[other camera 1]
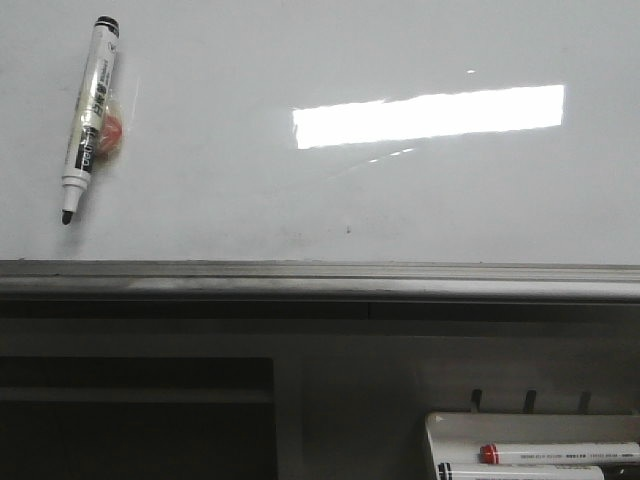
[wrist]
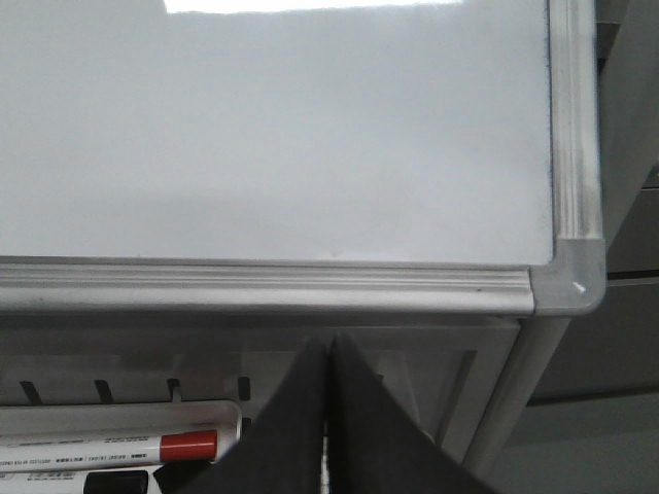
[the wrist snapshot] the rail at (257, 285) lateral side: Left.
